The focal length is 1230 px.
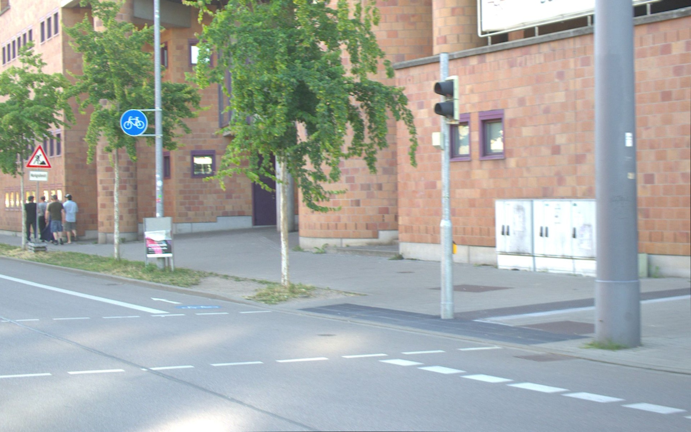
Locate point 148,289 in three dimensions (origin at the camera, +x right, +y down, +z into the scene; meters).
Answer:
(-3.97, 1.59, 25.22)

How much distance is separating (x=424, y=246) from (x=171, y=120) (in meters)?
6.45

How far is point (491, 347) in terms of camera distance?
47.2 feet

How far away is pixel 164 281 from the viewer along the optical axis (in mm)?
27030

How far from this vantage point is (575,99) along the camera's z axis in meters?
23.5

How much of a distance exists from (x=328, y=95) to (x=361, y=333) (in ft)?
14.7

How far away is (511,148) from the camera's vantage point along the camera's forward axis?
82.4 feet

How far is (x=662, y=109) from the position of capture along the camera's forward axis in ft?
70.2

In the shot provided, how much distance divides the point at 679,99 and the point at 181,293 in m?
10.1

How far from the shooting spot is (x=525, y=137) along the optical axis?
81.5 ft

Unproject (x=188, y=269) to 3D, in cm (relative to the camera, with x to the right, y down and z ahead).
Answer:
(-385, 142, 3058)

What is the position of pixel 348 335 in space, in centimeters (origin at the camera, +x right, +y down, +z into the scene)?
(7, 162, 1620)

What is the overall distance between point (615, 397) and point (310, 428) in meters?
2.97

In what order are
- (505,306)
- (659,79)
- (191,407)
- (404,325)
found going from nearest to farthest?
(191,407), (404,325), (505,306), (659,79)

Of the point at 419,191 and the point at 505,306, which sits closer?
the point at 505,306

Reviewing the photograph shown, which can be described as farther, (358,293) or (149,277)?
(149,277)

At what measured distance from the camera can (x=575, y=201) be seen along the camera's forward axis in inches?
925

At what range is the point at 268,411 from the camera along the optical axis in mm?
9940

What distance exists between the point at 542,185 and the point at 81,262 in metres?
16.6

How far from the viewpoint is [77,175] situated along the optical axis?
44.8m

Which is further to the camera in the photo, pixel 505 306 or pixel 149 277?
pixel 149 277

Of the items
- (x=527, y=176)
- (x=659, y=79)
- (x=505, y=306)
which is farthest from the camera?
(x=527, y=176)

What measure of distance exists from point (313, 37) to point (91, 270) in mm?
14353
